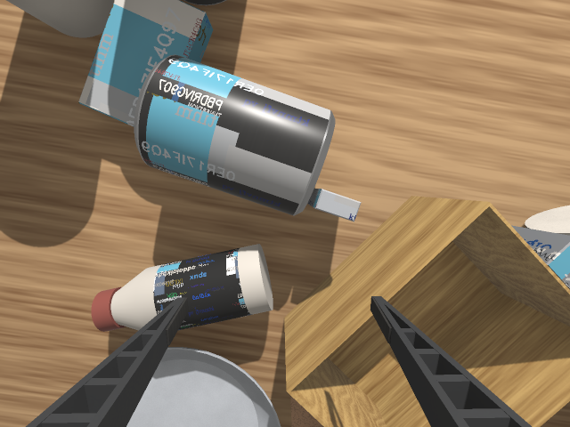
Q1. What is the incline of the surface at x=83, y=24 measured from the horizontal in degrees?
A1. 86

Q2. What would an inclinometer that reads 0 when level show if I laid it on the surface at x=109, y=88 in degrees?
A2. 0

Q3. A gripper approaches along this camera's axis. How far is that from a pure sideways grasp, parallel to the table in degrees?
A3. 84

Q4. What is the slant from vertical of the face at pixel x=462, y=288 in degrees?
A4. 90

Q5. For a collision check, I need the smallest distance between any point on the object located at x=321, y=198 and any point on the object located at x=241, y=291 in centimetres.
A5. 5

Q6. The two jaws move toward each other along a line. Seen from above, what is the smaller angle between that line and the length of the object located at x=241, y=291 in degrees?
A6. 12

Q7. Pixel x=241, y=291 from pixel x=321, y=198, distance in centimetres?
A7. 8

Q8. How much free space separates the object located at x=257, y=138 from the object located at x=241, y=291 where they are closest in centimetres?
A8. 3

